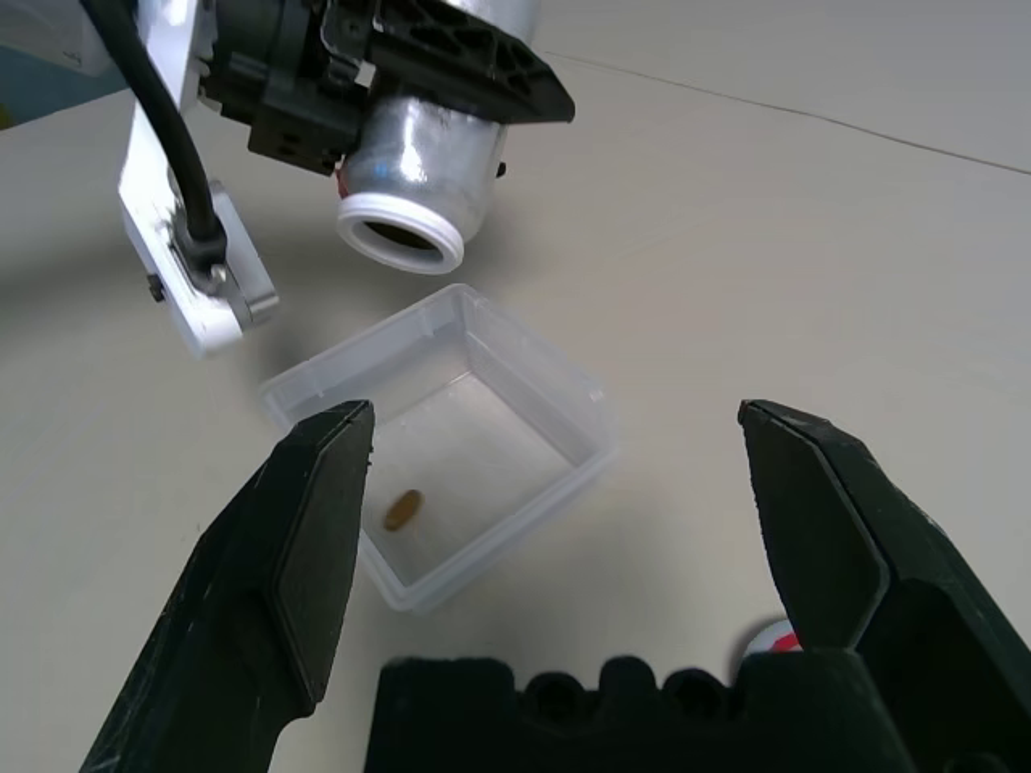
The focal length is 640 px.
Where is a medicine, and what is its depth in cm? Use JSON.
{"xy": [406, 508], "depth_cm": 25.5}
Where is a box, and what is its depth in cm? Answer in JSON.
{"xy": [492, 425], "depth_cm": 28.4}
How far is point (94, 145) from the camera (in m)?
0.59
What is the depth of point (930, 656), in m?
0.07
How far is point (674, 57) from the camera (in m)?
0.56
